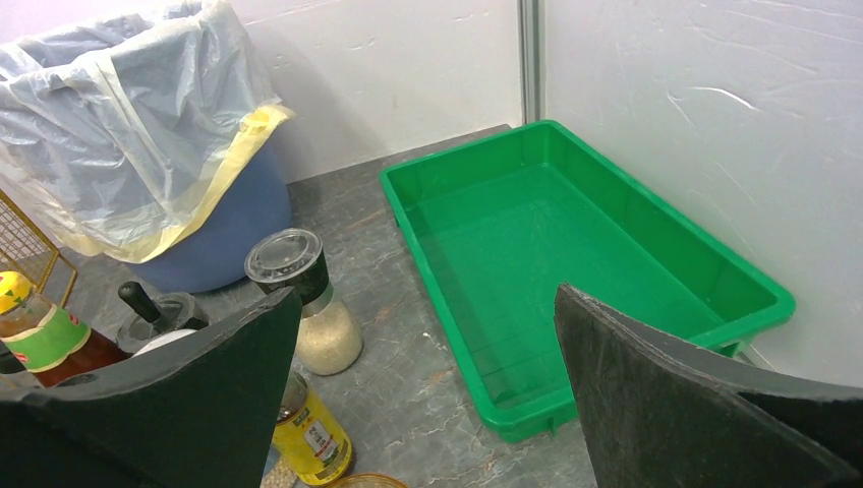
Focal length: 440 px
Moving the small bottle seen at (61, 350) the greatest distance sideways to touch a side border, which border, right or left, would it touch? Return JSON.

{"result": "right"}

To back away from the small bottle seen at (61, 350), should the gripper move toward the left or right side of the image? Return JSON.

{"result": "right"}

